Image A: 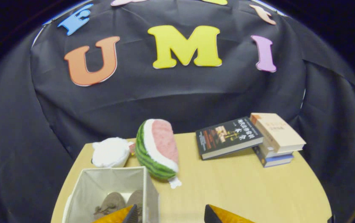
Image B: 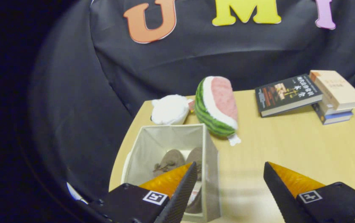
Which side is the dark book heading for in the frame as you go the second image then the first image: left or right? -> left
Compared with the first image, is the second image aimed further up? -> no
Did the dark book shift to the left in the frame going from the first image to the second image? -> no
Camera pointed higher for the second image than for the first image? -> no
